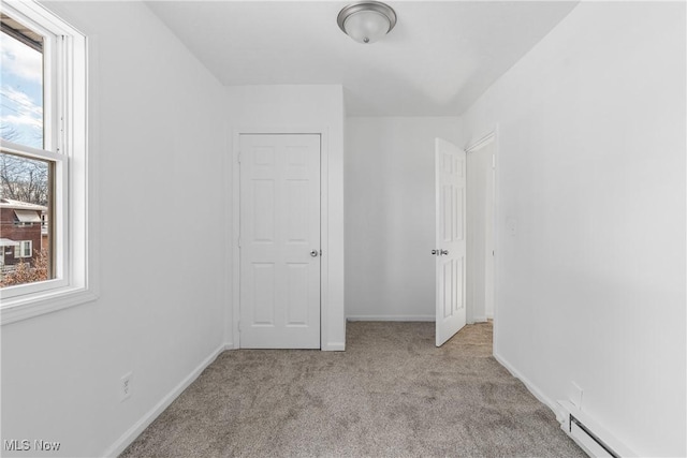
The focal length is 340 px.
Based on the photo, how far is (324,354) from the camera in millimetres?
2967

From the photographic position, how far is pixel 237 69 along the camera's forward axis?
269cm

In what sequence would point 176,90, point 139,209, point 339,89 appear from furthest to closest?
point 339,89 → point 176,90 → point 139,209

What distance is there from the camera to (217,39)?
2.23 metres

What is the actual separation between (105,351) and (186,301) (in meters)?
0.75

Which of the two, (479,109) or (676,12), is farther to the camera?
(479,109)

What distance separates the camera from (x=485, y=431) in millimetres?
1870

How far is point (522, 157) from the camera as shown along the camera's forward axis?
2.44 metres

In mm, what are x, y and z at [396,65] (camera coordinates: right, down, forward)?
(416, -1277, 2629)

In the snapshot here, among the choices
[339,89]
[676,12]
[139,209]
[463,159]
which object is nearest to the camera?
[676,12]

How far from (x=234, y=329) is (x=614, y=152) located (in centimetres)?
301

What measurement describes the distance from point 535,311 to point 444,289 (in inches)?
38.6

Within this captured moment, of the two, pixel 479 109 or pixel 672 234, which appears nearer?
pixel 672 234

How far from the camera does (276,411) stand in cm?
206

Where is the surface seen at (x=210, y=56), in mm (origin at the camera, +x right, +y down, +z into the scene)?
(-975, -1272, 2471)

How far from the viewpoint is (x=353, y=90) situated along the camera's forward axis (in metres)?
3.14

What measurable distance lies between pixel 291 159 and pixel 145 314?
1744mm

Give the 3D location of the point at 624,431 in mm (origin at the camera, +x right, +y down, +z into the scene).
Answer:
(1314, 950, 1572)

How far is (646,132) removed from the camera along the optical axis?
1.45 metres

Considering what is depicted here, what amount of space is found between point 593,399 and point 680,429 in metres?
0.47

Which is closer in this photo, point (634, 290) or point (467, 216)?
point (634, 290)

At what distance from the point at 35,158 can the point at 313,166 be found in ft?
6.49

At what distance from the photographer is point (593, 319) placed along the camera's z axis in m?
1.76
